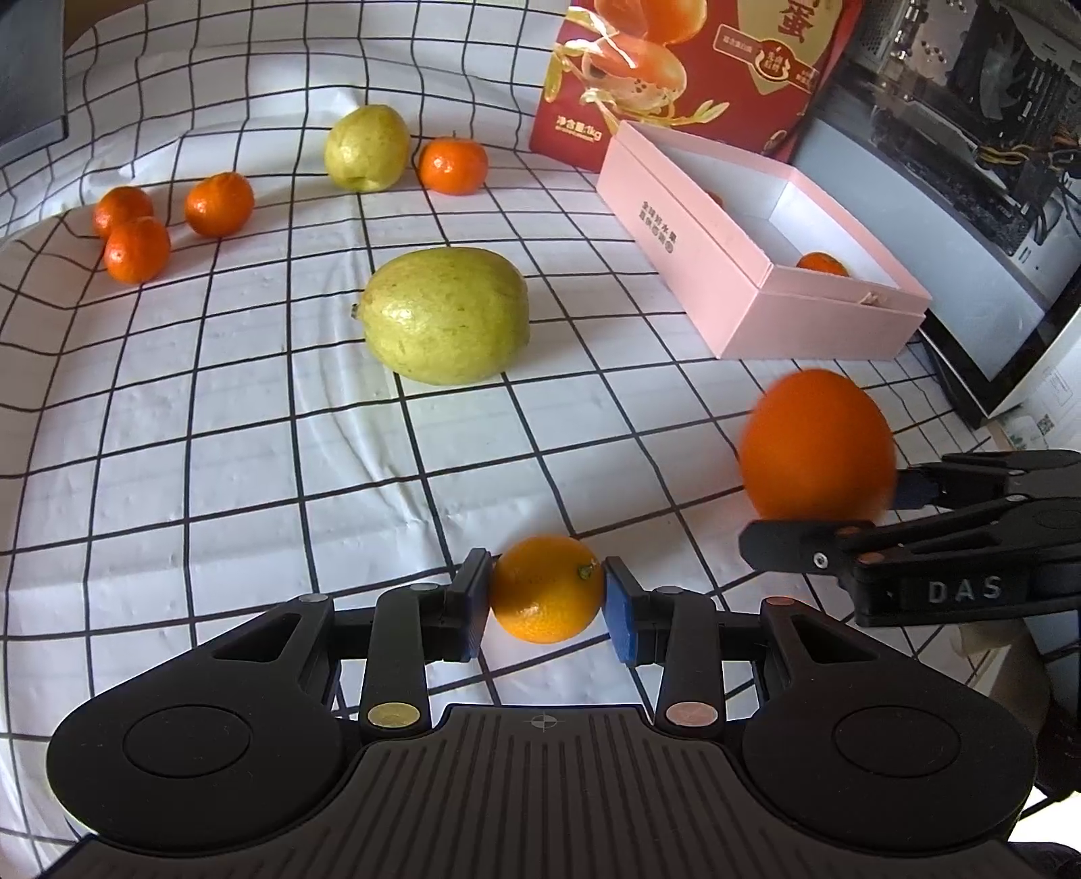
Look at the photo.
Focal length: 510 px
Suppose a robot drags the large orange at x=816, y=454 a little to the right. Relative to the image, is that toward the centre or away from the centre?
Away from the centre
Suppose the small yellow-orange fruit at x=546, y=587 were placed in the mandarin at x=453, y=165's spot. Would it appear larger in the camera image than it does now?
No
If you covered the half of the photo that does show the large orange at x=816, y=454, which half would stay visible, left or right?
Left
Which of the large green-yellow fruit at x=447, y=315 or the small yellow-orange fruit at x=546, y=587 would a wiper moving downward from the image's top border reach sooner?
The large green-yellow fruit
